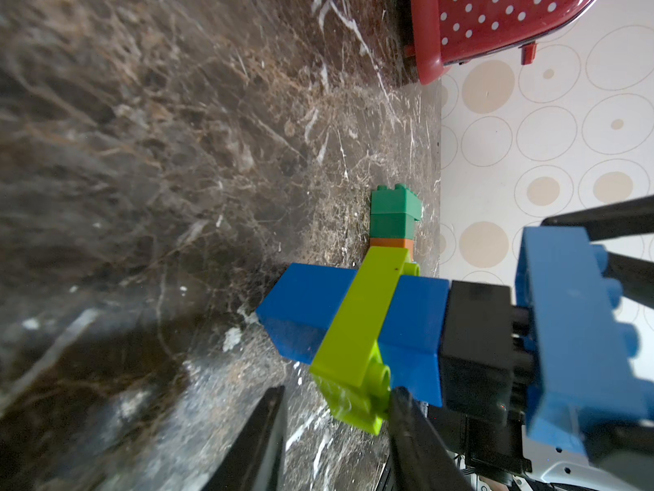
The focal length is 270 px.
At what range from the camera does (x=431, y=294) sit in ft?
0.319

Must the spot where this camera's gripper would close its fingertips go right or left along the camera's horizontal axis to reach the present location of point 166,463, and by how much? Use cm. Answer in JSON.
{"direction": "left", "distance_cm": 5.5}

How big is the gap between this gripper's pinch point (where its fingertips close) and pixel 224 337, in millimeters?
48

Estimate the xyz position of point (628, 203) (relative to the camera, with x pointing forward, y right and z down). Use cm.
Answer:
(9.6, 10.9, -1.4)

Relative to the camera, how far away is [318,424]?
0.175 metres

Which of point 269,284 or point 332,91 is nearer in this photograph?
point 269,284

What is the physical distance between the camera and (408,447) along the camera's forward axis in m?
0.068

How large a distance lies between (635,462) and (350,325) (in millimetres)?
75

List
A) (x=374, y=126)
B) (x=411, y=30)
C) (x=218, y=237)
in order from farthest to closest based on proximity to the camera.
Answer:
1. (x=411, y=30)
2. (x=374, y=126)
3. (x=218, y=237)

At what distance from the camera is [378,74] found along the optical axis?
253 millimetres

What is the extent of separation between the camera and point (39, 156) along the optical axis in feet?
0.209

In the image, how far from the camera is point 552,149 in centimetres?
57.2

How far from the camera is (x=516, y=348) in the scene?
82mm

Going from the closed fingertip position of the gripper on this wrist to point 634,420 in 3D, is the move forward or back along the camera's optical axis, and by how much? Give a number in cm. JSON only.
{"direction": "back", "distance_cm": 3.4}

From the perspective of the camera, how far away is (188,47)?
0.306 feet

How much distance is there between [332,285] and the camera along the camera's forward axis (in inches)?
4.65

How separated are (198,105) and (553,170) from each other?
723 mm

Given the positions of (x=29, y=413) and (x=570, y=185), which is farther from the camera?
(x=570, y=185)

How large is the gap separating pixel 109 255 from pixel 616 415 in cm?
13.1

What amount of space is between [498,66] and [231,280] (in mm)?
753

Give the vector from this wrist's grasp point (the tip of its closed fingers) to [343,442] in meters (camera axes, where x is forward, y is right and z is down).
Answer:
(0.112, 0.010, 0.089)

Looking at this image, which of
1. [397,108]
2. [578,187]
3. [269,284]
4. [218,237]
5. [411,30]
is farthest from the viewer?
[578,187]

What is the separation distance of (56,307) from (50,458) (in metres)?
0.033

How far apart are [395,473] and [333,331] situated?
4.2cm

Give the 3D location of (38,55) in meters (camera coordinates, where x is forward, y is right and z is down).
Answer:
(0.063, -0.064, -0.040)

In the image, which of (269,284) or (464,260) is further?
(464,260)

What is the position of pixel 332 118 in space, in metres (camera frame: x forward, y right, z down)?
(0.179, 0.004, -0.077)
